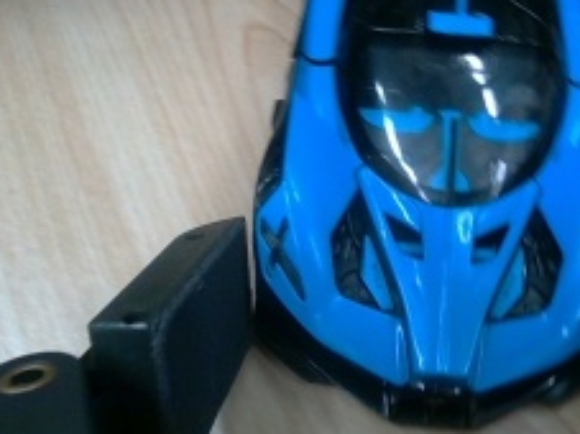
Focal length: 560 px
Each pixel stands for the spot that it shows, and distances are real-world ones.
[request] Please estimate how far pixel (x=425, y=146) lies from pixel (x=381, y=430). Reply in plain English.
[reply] Taking depth into account, pixel (x=425, y=146) and pixel (x=381, y=430) are 5.1 cm apart.
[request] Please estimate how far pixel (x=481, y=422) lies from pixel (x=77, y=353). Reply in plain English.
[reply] Taking depth into account, pixel (x=481, y=422) and pixel (x=77, y=353) are 7.5 cm apart.
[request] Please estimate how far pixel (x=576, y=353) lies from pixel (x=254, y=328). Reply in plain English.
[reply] Taking depth into account, pixel (x=576, y=353) and pixel (x=254, y=328) are 5.2 cm apart.
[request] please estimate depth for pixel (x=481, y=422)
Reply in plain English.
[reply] In this image, the depth of pixel (x=481, y=422) is roughly 8.9 cm.
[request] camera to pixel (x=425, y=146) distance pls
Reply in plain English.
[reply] In this image, the depth of pixel (x=425, y=146) is roughly 8.5 cm.
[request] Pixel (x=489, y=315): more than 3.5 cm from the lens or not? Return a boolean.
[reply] true
